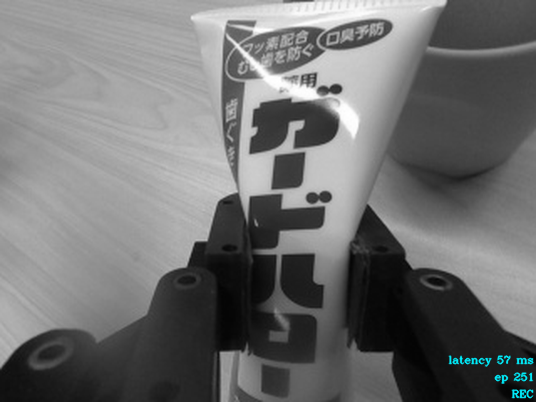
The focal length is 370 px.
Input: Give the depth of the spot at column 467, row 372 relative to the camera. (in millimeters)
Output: Seen from the camera, the spot at column 467, row 372 lies at a depth of 48 millimeters.
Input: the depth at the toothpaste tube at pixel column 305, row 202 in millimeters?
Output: Along the camera's viewing axis, the toothpaste tube at pixel column 305, row 202 is 76 millimeters out.
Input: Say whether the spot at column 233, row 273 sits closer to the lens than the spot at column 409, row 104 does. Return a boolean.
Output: true
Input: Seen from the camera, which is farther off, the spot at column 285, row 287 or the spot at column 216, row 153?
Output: Of the spot at column 285, row 287 and the spot at column 216, row 153, the one with the larger depth is the spot at column 216, row 153.
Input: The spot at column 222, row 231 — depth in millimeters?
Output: Relative to the camera, the spot at column 222, row 231 sits at a depth of 81 millimeters.
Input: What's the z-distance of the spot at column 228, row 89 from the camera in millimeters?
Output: The spot at column 228, row 89 appears at a camera distance of 78 millimeters.
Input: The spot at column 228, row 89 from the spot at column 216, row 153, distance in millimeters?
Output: The spot at column 228, row 89 and the spot at column 216, row 153 sit about 162 millimeters from each other.
